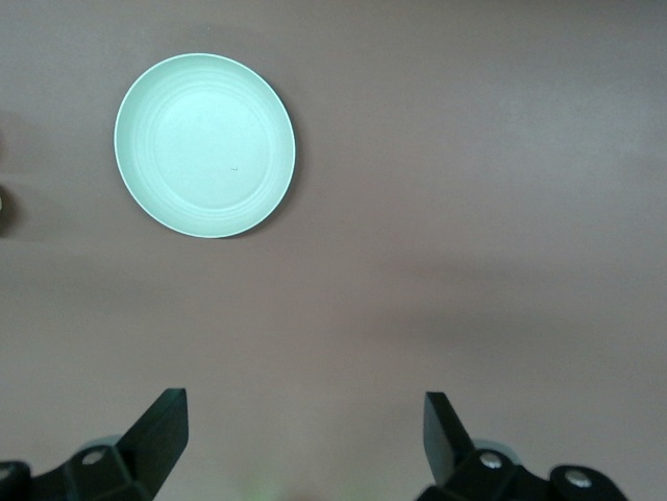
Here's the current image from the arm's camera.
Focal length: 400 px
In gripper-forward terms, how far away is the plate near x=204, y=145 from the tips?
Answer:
38.5 cm
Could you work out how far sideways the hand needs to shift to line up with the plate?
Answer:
left by 15.8 cm
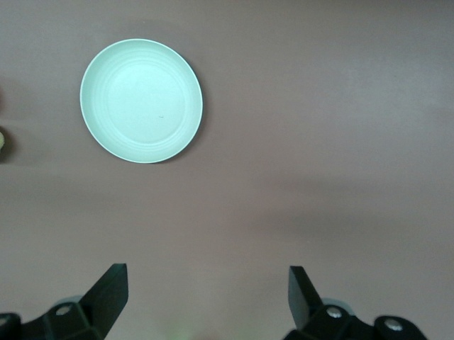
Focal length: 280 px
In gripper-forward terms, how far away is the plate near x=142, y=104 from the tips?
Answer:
38.8 cm
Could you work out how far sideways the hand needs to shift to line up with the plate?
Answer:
left by 15.2 cm
